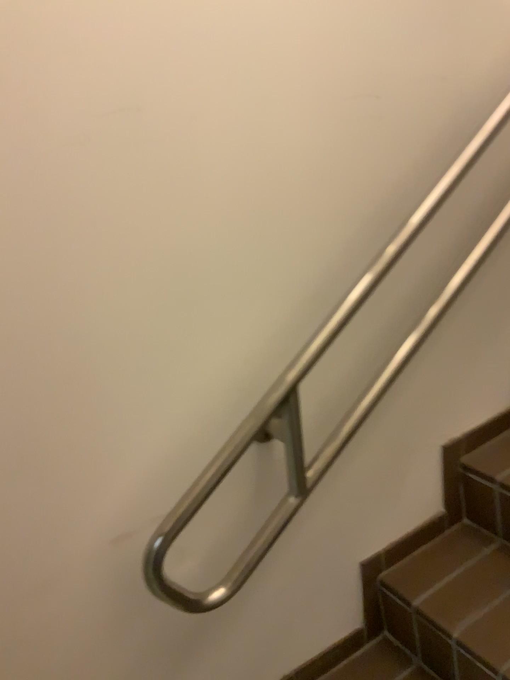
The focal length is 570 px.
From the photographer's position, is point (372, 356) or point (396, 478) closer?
point (372, 356)

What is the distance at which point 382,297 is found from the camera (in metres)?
1.13

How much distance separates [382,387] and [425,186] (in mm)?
413

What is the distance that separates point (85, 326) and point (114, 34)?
1.28 feet

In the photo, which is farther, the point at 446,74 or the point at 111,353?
the point at 446,74

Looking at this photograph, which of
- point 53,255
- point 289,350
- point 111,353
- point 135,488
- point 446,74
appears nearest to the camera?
point 53,255

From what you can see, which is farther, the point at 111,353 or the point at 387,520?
the point at 387,520

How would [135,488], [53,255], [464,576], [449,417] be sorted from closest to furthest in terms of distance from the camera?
[53,255], [135,488], [464,576], [449,417]

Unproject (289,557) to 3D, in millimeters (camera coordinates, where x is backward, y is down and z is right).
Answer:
(-1145, 452, 72)

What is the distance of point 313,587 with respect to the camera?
1209mm

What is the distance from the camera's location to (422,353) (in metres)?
1.24

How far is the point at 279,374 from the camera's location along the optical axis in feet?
3.13

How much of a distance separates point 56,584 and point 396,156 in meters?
0.93

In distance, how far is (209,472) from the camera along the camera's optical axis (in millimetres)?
888

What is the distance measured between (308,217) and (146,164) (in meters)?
0.31

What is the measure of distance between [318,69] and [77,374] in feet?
2.03

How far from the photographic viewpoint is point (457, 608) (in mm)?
1174

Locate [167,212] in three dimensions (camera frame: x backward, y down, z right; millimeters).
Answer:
(-844, -177, -128)

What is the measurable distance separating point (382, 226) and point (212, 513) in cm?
62

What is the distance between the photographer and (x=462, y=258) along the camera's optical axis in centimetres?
127

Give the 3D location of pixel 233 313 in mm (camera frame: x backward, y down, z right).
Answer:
(-947, -32, -33)

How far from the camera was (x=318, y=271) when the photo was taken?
3.36 ft

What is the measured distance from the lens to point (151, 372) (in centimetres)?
89
